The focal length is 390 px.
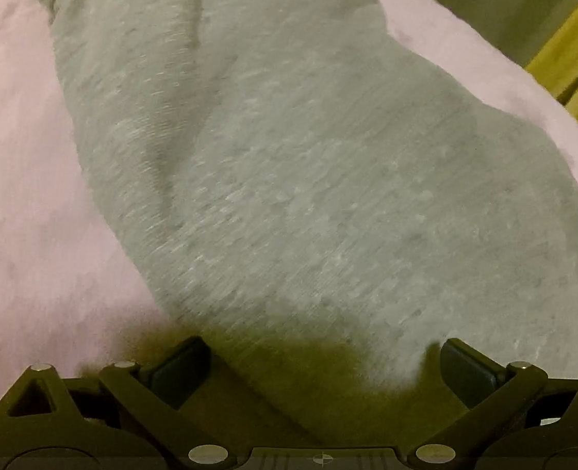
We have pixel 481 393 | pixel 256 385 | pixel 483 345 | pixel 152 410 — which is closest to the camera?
pixel 152 410

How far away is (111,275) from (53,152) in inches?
2.93

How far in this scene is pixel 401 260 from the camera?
177 mm

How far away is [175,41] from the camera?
150mm

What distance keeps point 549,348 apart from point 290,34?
23.2 cm

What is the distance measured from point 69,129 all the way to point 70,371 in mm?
121

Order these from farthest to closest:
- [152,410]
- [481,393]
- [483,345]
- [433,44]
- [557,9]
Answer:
[557,9]
[433,44]
[483,345]
[481,393]
[152,410]

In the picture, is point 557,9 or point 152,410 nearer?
point 152,410

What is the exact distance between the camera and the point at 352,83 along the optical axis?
21.5 centimetres

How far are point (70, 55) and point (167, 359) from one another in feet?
0.458

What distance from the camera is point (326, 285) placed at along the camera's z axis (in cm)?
16.3

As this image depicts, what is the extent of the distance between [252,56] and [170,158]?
0.083 metres

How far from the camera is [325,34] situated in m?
0.216

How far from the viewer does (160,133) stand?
0.143 metres

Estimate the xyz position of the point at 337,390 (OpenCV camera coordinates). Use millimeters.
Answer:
(19, 61, 145)

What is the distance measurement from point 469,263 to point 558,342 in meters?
0.074

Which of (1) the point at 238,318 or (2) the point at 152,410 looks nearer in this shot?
(2) the point at 152,410

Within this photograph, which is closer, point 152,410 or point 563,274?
point 152,410

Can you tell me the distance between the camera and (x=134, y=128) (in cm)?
13.6

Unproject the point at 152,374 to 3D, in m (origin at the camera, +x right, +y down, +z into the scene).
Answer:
(-0.040, 0.039, 0.101)

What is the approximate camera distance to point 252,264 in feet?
0.511

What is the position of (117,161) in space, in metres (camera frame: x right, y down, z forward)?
(-0.064, -0.028, 0.134)

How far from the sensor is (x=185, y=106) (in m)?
0.156
